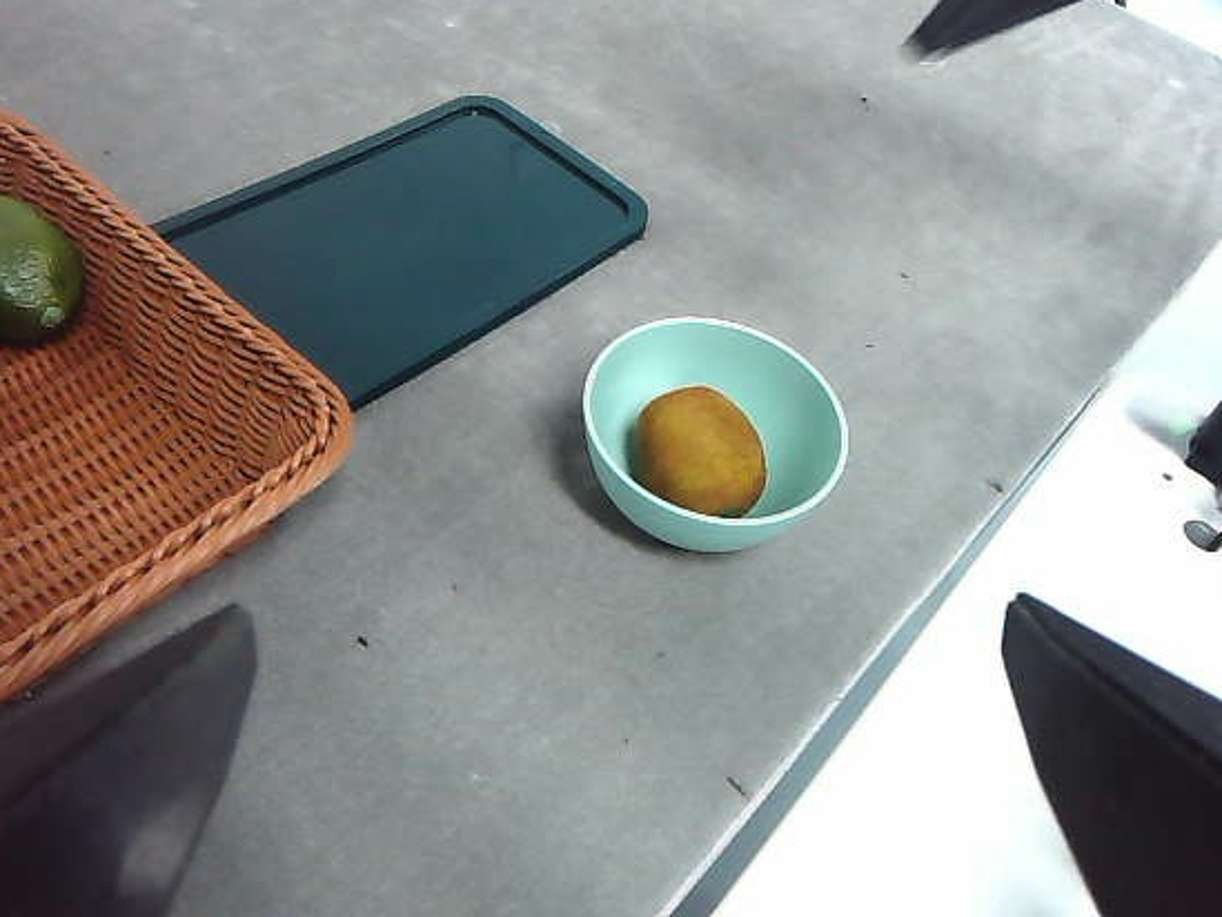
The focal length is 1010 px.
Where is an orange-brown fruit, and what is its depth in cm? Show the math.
Position in the image: (702, 452)
Edges: (636, 447), (765, 454)
Apparent size = √((765 - 636)² + (454 - 447)²) = 129 px
Physical size ≈ 5.9 cm
Distance from the camera = focal length · physical size / apparent size = 1010 · 5.9 / 129 = 46.2 cm
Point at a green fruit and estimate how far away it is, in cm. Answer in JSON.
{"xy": [1, 263], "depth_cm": 43.4}
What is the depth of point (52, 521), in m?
0.413
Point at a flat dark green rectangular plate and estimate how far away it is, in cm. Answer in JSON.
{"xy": [406, 241], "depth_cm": 57.2}
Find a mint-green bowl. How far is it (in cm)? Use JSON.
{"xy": [777, 379], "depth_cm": 49.1}
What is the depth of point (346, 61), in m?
0.690
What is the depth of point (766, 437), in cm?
49.6
